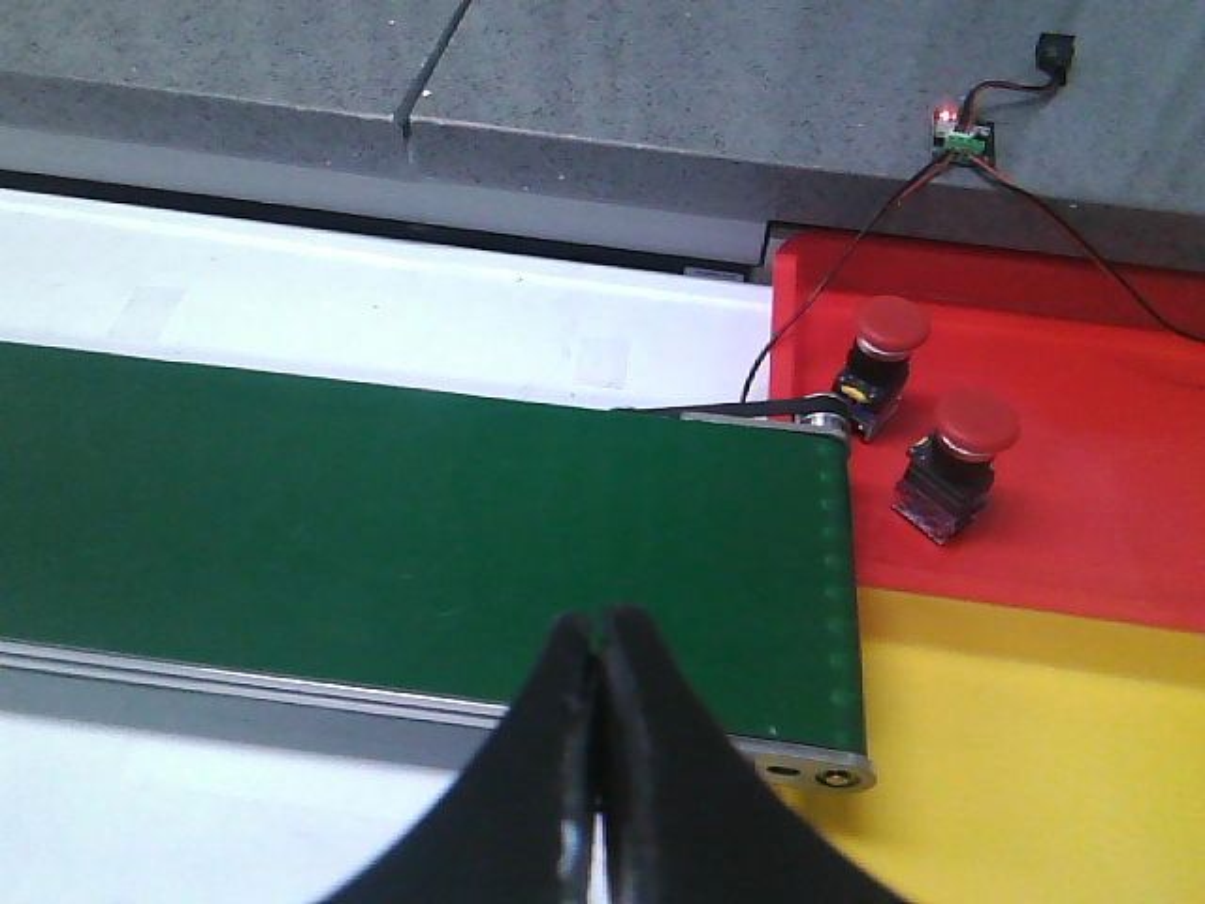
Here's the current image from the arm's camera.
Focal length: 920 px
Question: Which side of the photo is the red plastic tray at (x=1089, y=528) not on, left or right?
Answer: Left

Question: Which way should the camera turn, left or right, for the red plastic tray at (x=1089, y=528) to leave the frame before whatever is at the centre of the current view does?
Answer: Left

